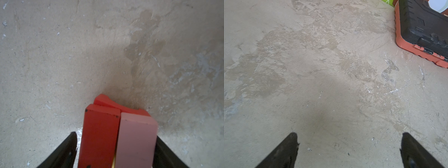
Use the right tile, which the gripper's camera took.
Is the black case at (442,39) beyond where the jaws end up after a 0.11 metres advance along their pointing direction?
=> yep
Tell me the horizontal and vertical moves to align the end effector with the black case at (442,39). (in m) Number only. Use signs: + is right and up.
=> (0.224, 0.012)
